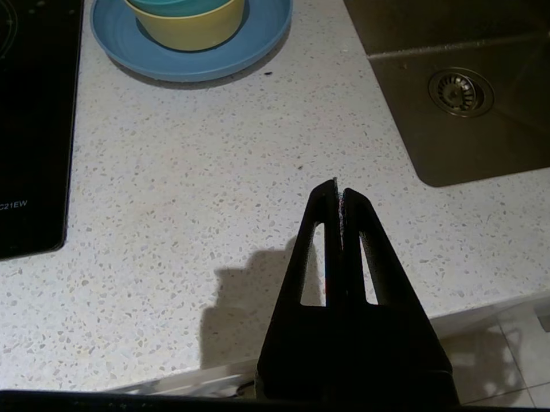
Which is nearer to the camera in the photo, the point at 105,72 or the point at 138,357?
the point at 138,357

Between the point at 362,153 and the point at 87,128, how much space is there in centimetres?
23.8

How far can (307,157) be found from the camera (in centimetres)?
31.4

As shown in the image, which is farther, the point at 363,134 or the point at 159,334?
the point at 363,134

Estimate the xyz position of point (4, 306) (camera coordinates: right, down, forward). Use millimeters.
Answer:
(-181, 68, 261)

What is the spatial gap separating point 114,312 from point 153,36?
25.7 centimetres

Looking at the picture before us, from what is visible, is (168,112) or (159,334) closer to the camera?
(159,334)

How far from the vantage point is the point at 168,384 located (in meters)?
0.25

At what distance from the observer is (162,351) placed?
0.24m

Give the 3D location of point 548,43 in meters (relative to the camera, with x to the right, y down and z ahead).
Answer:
(0.512, -0.306, 0.663)

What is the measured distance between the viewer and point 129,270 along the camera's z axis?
0.27 meters

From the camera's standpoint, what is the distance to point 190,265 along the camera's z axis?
0.27m

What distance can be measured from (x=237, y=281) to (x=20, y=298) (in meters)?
0.15

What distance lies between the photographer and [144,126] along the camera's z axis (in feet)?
1.09

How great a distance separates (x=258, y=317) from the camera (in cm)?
25.0

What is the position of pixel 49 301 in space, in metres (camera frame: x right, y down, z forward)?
(-0.152, 0.065, 0.261)

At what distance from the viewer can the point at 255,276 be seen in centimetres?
26.3

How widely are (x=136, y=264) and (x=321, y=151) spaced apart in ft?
0.56

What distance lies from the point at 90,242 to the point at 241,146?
0.14 m

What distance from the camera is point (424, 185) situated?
11.75 inches

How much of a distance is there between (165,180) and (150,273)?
0.254ft
